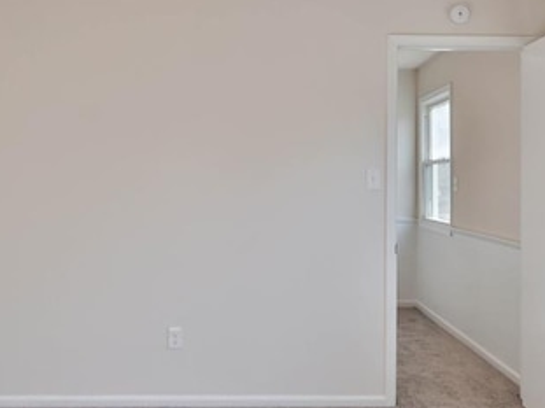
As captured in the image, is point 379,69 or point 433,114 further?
point 433,114

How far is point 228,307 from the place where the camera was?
2.91 metres

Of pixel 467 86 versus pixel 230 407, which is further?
pixel 467 86

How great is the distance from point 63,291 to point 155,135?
3.31 feet

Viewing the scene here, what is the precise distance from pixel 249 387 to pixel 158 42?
2.01 metres

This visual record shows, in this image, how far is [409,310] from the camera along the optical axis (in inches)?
197

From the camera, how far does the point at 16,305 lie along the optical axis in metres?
2.88

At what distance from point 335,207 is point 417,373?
133 cm

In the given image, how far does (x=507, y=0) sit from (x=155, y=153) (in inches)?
86.4

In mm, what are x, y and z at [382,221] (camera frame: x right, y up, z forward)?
(627, -91, 2893)

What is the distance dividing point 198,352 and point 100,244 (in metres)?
0.82

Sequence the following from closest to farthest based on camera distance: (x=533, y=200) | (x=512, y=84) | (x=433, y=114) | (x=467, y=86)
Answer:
(x=533, y=200), (x=512, y=84), (x=467, y=86), (x=433, y=114)

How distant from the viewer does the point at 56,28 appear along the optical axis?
2773 mm

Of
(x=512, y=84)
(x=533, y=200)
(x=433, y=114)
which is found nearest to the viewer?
(x=533, y=200)

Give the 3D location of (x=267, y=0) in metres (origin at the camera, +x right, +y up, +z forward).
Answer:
(-0.03, 1.16, 2.79)

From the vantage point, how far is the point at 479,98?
3781mm

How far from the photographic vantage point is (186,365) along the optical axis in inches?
115

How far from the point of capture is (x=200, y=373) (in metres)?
2.93

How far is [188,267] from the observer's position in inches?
114

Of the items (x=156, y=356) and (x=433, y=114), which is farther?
(x=433, y=114)

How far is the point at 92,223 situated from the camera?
2.86 meters

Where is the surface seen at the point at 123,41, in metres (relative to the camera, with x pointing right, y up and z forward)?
(-0.84, 0.92, 2.79)

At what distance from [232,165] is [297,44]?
0.78 metres
